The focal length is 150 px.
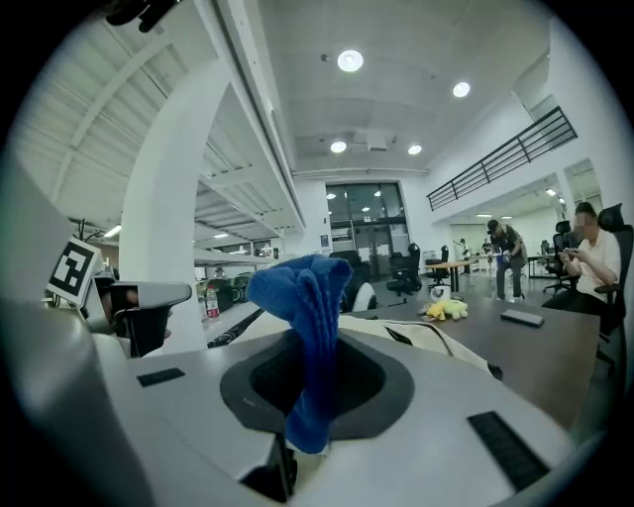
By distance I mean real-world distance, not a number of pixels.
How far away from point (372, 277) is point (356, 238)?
1.766 metres

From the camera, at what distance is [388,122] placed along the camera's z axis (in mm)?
3899

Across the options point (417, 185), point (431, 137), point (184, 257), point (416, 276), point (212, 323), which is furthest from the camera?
point (417, 185)

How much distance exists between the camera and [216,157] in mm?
1605

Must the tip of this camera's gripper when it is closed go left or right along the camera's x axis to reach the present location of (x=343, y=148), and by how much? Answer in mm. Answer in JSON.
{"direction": "right", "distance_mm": 762}

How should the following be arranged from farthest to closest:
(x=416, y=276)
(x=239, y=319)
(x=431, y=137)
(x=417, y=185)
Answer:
(x=417, y=185)
(x=431, y=137)
(x=416, y=276)
(x=239, y=319)

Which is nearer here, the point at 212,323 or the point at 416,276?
the point at 212,323

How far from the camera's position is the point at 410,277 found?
2272 millimetres

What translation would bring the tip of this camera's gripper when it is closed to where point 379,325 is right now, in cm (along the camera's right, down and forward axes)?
(14.0, 10.8, 20.0)

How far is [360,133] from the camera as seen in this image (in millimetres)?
4481

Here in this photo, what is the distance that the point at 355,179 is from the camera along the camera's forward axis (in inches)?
231.45

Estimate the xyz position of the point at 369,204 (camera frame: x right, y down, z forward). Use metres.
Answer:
(2.112, -2.165, 6.112)

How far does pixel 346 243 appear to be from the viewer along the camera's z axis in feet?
19.757

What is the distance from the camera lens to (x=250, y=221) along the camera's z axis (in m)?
1.499

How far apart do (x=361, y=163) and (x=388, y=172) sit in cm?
133.2

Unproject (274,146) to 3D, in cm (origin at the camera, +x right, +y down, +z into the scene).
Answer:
(-62.3, -146.0, 170.3)

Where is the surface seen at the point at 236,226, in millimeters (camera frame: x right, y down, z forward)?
(-991, -329, 1590)

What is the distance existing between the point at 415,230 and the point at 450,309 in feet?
20.760

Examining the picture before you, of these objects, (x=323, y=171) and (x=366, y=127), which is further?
(x=323, y=171)

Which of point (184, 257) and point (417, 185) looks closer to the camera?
point (184, 257)

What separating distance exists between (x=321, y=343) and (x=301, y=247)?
574.4cm

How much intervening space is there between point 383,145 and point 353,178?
1.909 meters

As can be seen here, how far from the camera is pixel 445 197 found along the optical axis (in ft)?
15.635

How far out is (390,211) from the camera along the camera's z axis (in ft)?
19.822

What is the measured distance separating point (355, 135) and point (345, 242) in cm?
414.7

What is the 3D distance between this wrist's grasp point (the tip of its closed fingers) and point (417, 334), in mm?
335

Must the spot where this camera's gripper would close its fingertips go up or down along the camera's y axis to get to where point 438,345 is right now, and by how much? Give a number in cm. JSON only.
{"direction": "down", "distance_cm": 14.2}
